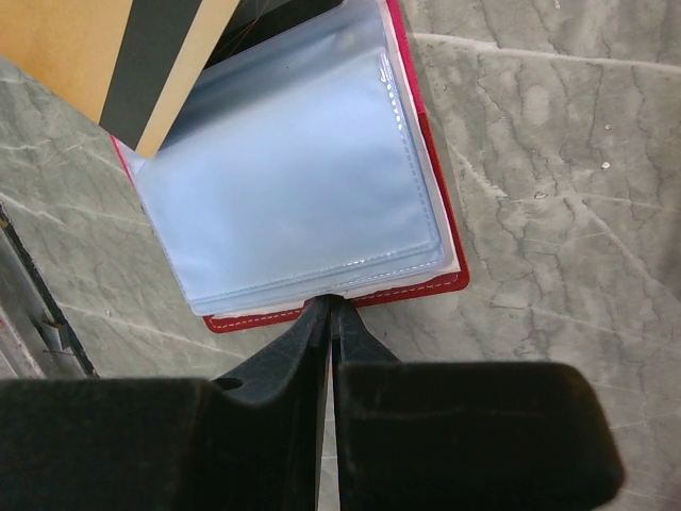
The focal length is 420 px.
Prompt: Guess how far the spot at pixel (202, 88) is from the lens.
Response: 122 millimeters.

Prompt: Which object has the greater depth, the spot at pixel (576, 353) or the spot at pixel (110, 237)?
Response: The spot at pixel (110, 237).

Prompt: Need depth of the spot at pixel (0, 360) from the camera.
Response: 218 millimeters.

